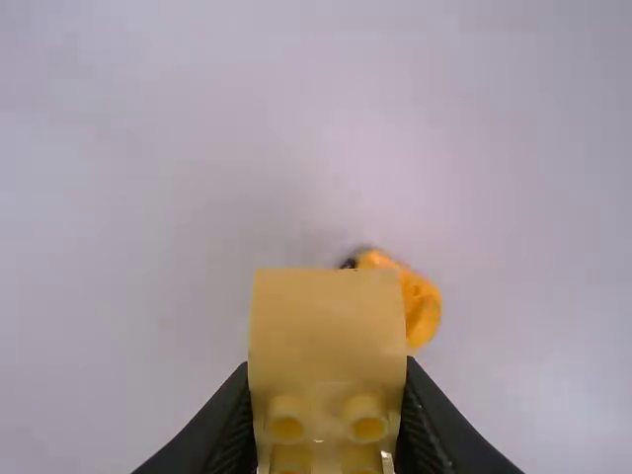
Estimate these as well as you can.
Input: How far off is point [68, 89] from whoever took this picture in inches?
Output: 8.4 inches
Input: Of the yellow block at [326, 316] and point [42, 248], which sits deeper in the scene?
Output: Point [42, 248]
Input: Give me the depth of point [198, 134]. I need it in inches.
Output: 8.7 inches
Input: Checking: how far is point [161, 371] from my camera right now in inches?
Output: 9.3 inches
Input: I'd like the distance from the camera to point [352, 64]. I need it in inches.
Output: 8.7 inches
